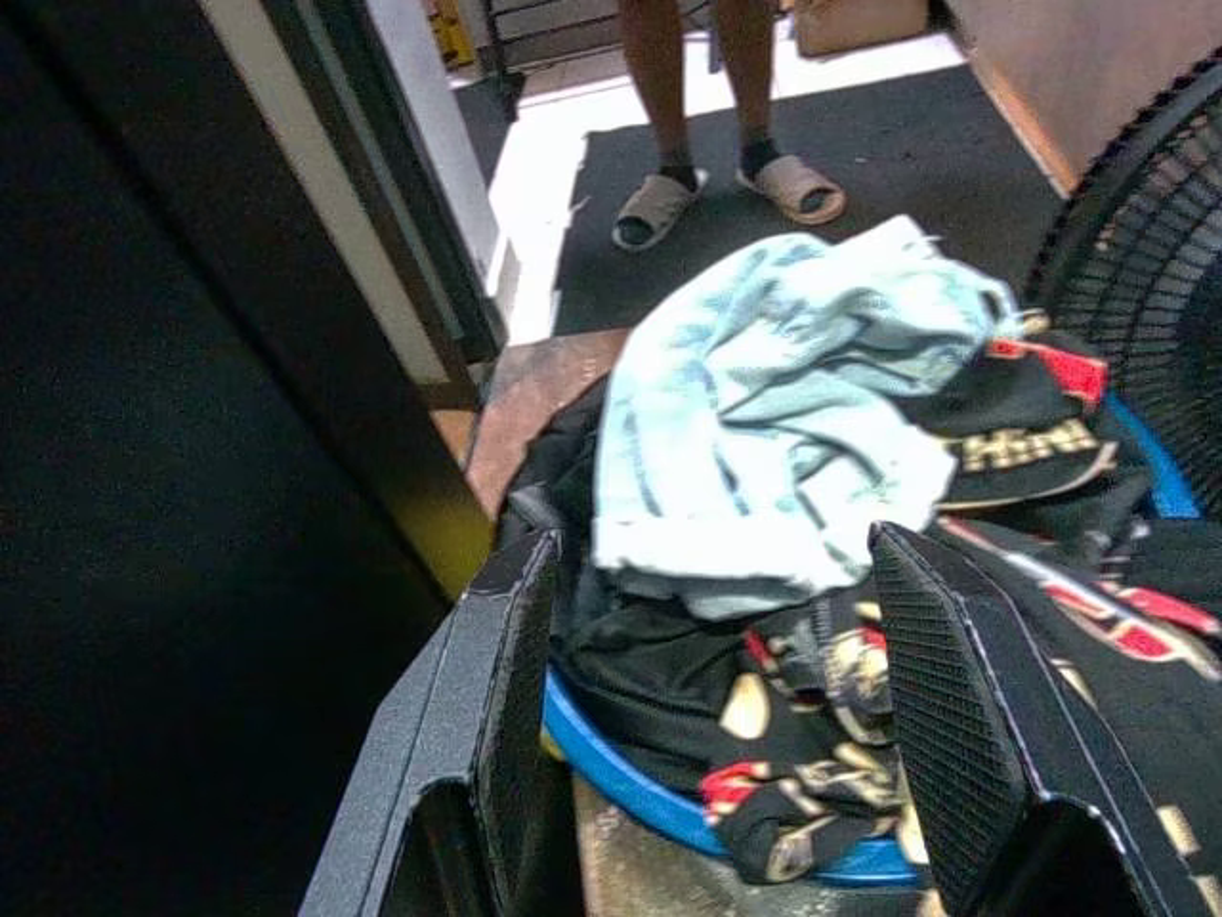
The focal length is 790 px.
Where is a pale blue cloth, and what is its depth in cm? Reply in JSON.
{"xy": [757, 447], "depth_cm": 35.0}
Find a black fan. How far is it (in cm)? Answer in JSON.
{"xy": [1127, 276], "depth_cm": 41.8}
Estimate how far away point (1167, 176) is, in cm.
39.2
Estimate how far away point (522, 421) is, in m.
1.14
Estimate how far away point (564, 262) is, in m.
1.39
